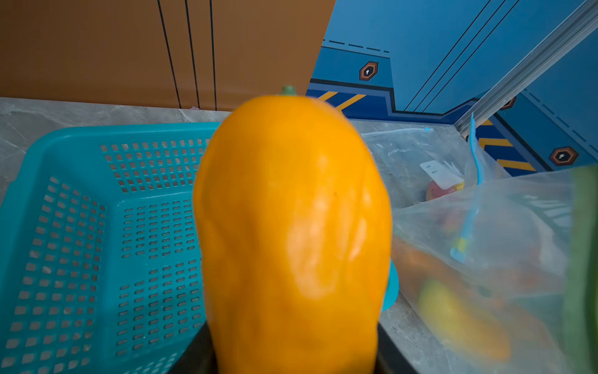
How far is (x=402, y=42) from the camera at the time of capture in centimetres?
44.6

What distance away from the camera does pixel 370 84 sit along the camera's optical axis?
0.518m

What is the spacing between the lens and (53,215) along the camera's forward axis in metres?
0.210

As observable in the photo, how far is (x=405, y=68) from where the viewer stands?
0.501 meters

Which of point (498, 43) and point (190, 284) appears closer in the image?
point (190, 284)

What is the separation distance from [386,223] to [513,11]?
683 millimetres

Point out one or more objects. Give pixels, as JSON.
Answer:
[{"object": "clear bag", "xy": [420, 152]}]

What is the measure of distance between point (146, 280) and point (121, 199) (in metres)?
0.117

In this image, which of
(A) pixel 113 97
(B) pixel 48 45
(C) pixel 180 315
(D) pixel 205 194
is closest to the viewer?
(D) pixel 205 194

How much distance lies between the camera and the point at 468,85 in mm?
595

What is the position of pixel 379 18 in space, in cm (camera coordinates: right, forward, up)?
(16.6, 39.7, 29.3)

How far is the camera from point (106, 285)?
0.817ft

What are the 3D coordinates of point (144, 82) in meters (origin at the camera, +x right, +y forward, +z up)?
(-0.279, 0.394, 0.178)

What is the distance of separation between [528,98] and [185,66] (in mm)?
869

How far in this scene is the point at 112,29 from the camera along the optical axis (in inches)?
12.64

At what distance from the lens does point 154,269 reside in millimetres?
271

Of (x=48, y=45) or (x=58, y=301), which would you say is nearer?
(x=58, y=301)

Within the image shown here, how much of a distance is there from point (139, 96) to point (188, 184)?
229mm
